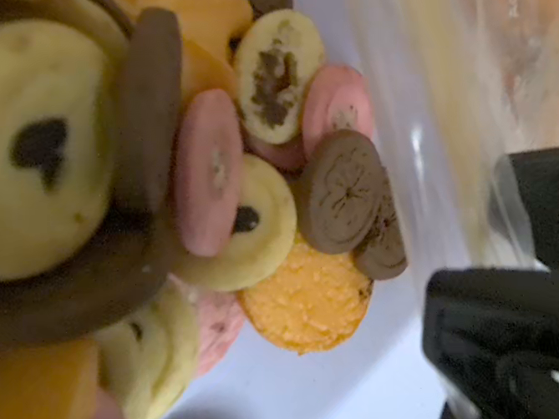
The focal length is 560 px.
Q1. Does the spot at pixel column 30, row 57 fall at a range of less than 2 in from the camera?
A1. no

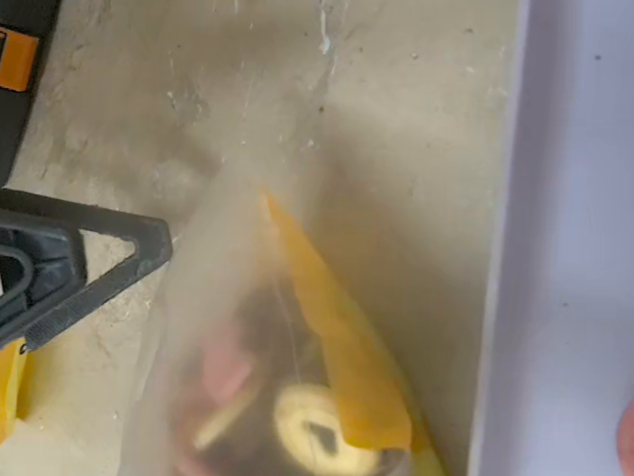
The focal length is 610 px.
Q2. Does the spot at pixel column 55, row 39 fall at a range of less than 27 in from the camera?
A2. yes

